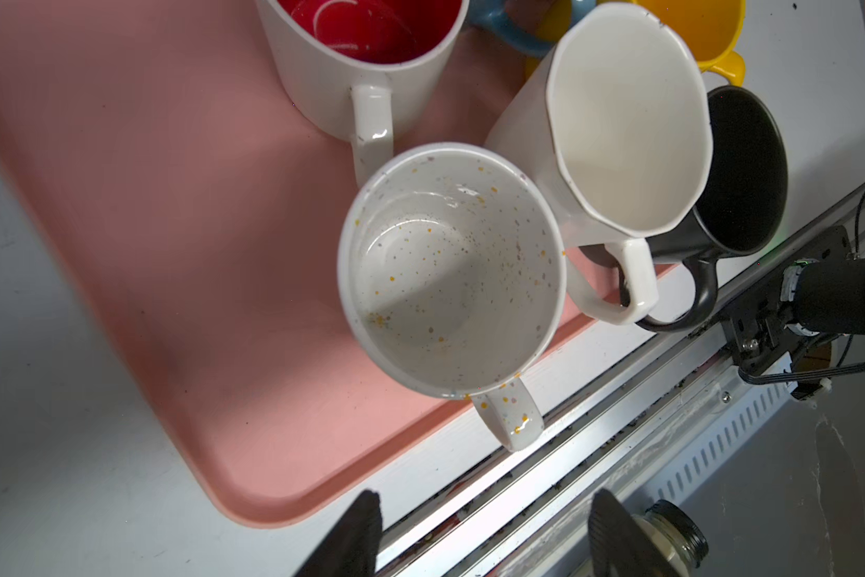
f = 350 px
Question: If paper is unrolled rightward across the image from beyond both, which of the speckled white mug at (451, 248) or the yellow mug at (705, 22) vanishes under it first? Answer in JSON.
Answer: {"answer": "the speckled white mug"}

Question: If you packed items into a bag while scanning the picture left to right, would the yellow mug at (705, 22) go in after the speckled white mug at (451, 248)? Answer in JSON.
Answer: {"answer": "yes"}

